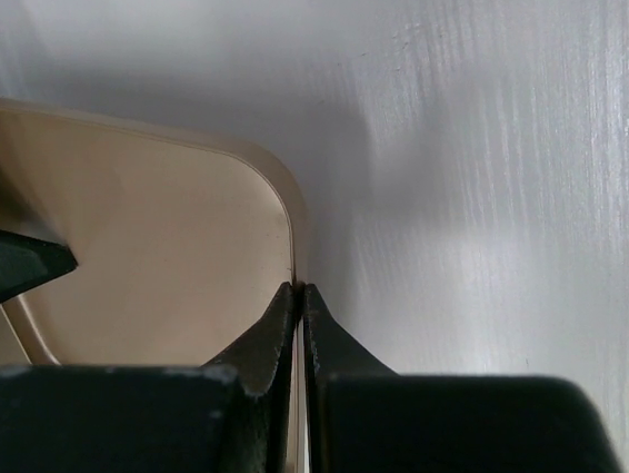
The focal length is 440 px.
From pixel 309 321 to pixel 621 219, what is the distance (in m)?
0.11

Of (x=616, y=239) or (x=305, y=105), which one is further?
(x=305, y=105)

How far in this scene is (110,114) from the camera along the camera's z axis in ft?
0.70

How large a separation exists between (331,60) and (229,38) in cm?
4.4

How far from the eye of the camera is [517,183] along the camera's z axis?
15.3 cm

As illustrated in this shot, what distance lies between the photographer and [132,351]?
234 millimetres

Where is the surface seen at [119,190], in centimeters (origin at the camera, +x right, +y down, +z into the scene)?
(-8.0, -1.9, 17.7)

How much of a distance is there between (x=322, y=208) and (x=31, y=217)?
14.4cm

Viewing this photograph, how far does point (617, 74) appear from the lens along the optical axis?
12.9cm

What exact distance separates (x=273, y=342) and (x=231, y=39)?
132mm

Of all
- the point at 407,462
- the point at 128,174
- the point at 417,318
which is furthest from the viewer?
the point at 417,318

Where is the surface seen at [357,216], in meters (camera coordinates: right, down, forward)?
(0.018, -0.008, 0.183)

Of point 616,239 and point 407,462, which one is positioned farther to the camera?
point 616,239

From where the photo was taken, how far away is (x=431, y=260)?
17.8 cm

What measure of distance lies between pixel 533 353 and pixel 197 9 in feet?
0.64

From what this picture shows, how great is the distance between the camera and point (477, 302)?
177mm

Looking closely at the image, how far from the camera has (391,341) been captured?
20.3cm

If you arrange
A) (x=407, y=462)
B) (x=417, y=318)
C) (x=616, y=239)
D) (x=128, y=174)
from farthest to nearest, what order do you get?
(x=417, y=318) → (x=128, y=174) → (x=616, y=239) → (x=407, y=462)

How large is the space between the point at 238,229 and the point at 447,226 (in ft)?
0.26

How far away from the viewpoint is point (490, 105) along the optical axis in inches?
5.73

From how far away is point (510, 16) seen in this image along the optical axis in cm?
13.3

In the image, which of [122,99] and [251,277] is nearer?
[251,277]

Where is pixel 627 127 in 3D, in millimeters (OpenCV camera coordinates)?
(95, -33, 133)
